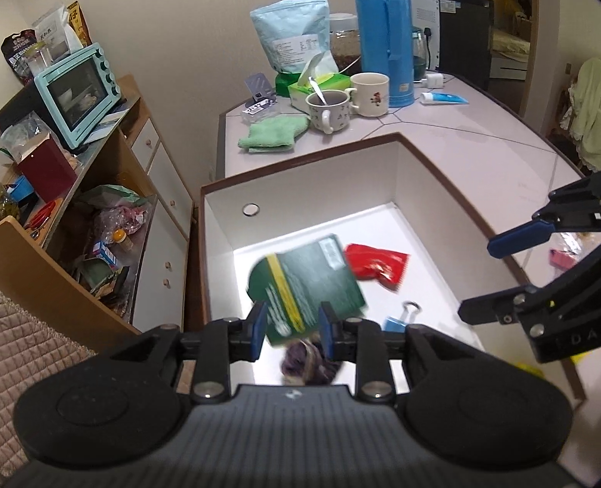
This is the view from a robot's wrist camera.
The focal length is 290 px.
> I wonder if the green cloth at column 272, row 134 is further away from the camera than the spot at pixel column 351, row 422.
yep
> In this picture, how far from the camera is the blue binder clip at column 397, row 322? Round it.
approx. 11 in
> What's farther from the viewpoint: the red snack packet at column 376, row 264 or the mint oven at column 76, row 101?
the mint oven
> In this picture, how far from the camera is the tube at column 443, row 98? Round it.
approx. 22 in
